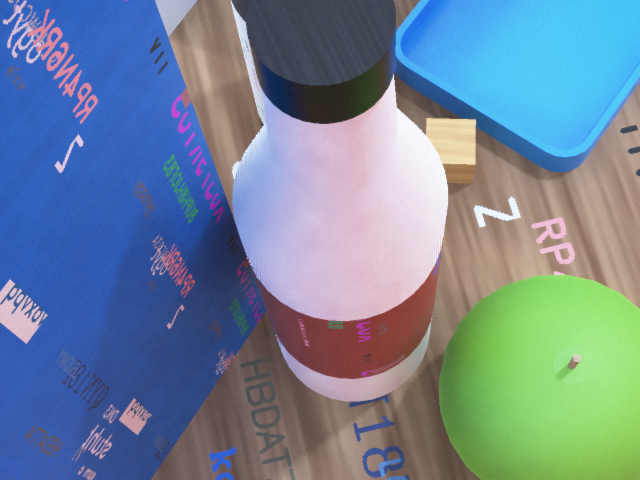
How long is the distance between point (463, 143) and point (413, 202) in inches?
6.39

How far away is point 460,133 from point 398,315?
0.436 feet

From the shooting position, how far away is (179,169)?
28.7cm

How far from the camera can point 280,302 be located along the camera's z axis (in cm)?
32.4

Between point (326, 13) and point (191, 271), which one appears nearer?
point (326, 13)

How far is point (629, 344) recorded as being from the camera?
35.9 centimetres

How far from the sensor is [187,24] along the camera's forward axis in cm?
48.9

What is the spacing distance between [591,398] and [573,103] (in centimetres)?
15.6

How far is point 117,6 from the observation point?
217 millimetres

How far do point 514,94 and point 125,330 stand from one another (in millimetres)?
221

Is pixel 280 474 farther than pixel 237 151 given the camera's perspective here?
No

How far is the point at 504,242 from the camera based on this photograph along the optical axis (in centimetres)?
44.7

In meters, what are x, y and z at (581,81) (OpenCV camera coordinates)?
(0.109, -0.066, 0.466)

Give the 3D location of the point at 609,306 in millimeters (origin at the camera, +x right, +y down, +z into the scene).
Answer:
(95, 22, 366)

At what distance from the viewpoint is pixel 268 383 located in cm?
43.3

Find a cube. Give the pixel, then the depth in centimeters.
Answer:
[454,146], 44.1 centimeters

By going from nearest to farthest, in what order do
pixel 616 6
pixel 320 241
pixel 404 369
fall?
1. pixel 320 241
2. pixel 404 369
3. pixel 616 6

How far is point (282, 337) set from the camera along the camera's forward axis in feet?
1.24
